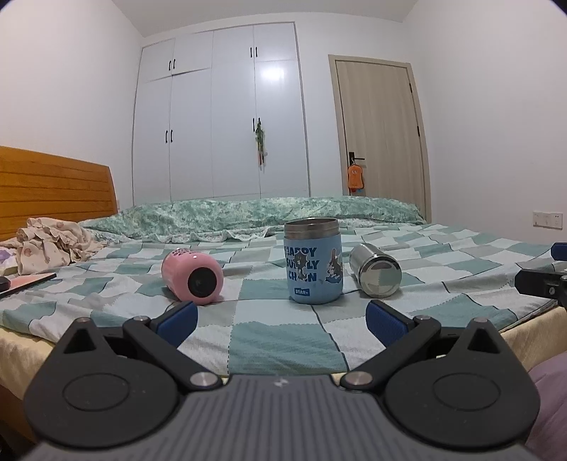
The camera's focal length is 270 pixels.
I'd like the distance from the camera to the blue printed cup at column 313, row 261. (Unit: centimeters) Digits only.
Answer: 34.8
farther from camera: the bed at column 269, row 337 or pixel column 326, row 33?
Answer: pixel column 326, row 33
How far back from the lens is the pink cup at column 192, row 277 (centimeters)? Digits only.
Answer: 36.5
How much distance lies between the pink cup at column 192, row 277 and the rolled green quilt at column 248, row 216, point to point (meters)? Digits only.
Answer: 0.877
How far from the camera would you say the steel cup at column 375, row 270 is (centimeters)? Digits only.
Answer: 35.6
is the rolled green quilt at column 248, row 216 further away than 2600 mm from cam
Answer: nope
